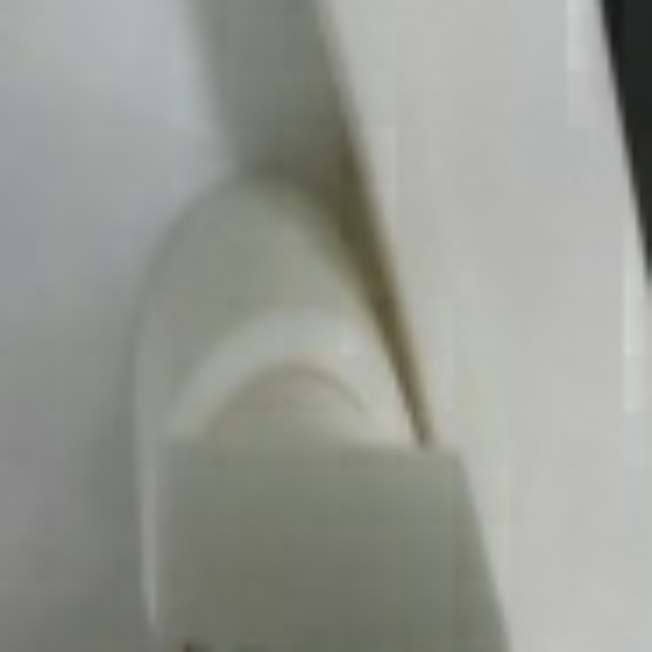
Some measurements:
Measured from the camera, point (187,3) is 14.1 centimeters away.
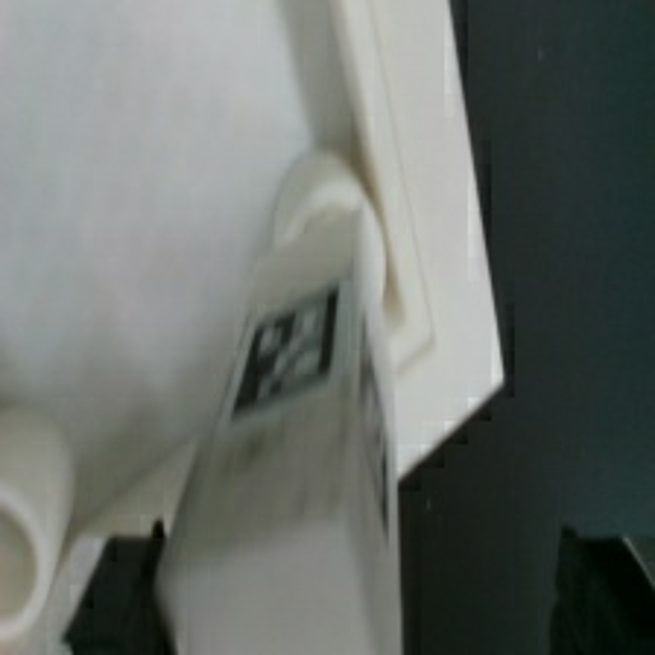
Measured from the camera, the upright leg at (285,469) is 7.4 centimeters away.
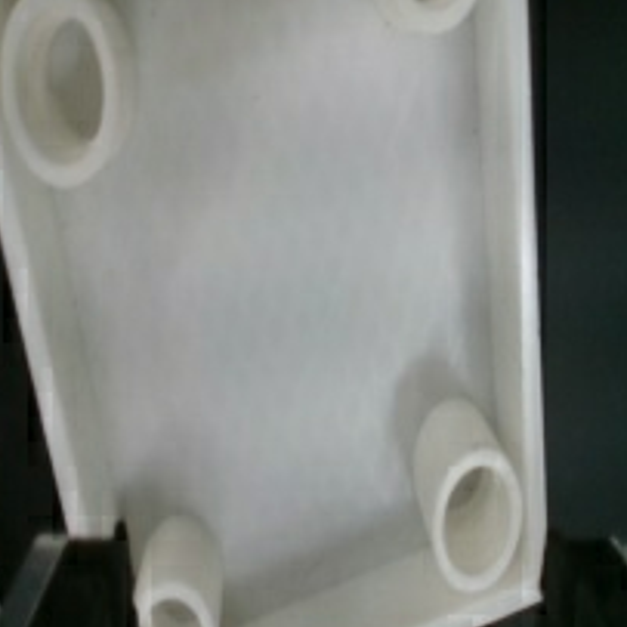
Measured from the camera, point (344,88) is 17.4 centimeters away.
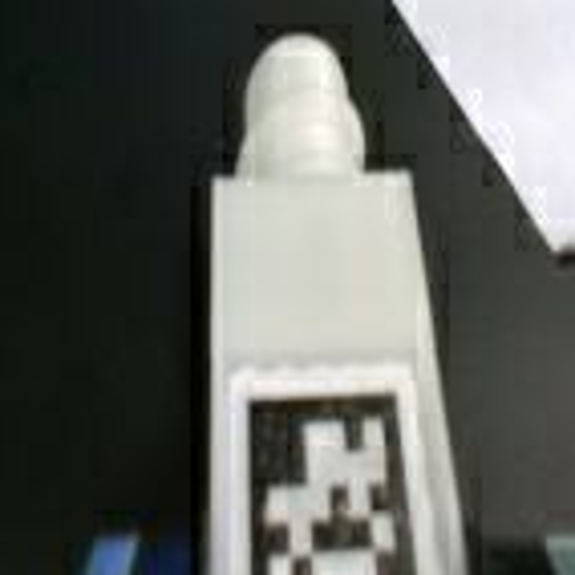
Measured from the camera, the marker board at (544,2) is 16.5 centimeters away.
